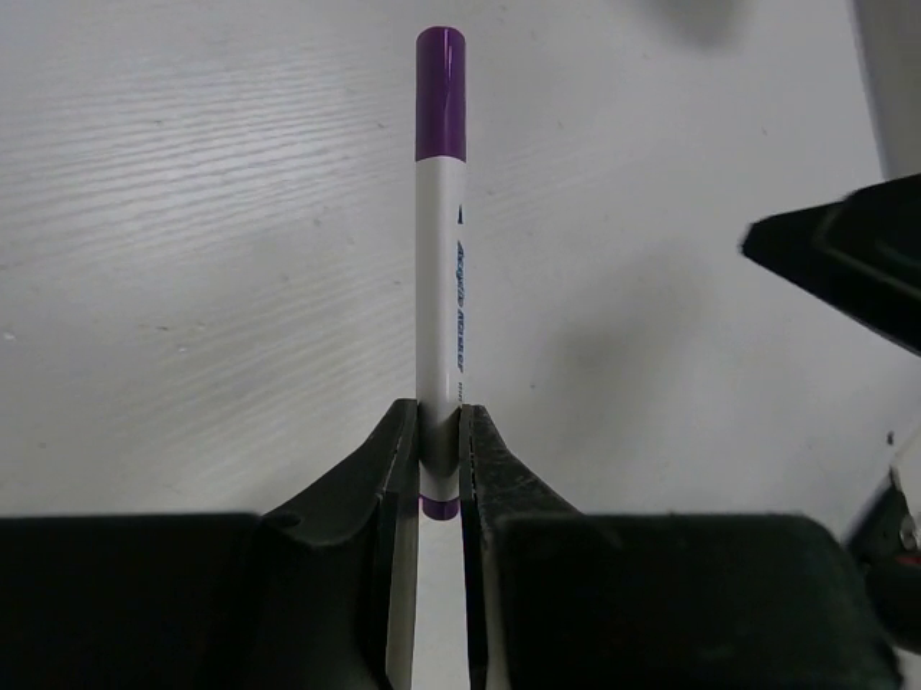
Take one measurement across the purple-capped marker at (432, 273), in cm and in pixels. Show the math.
Physical size ≈ 1.2 cm
Opposite edges: (416, 273), (464, 273)
Apparent size = 464 - 416 = 48 px
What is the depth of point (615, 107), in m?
0.302
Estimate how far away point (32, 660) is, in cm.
2.9
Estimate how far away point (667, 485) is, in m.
0.316
